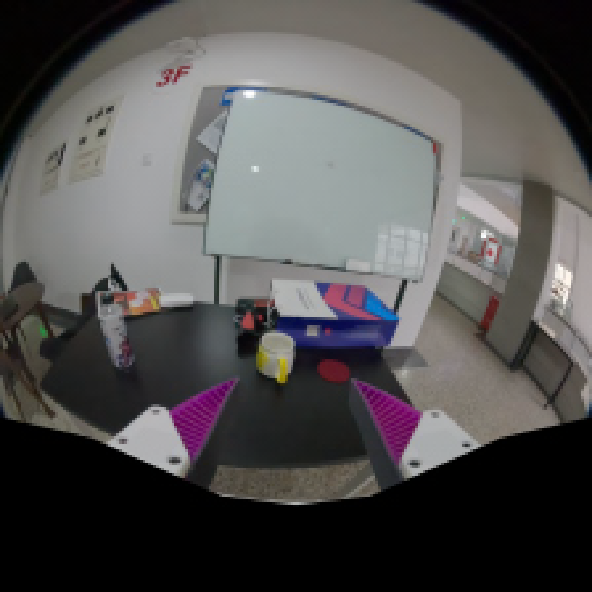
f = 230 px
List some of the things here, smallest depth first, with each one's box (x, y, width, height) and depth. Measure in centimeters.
white cylinder: [100, 304, 35, 66], 37.6 cm
yellow and white mug: [256, 333, 40, 50], 50.6 cm
red round coaster: [317, 359, 35, 24], 59.3 cm
blue cardboard box: [278, 280, 121, 69], 67.1 cm
white paper sheet: [272, 280, 64, 40], 79.4 cm
whiteboard: [204, 90, 232, 190], 98.8 cm
white paper sheet: [196, 111, 31, 42], 112.9 cm
gray bulletin board: [172, 85, 63, 140], 126.1 cm
white paper sheet: [188, 180, 23, 31], 128.8 cm
red fire extinguisher box: [481, 296, 19, 34], 280.0 cm

